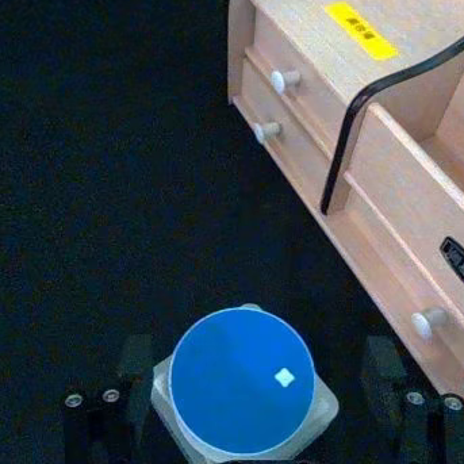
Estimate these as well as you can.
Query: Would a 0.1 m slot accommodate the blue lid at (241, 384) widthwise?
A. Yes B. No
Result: A
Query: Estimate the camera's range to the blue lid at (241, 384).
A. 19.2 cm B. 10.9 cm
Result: A
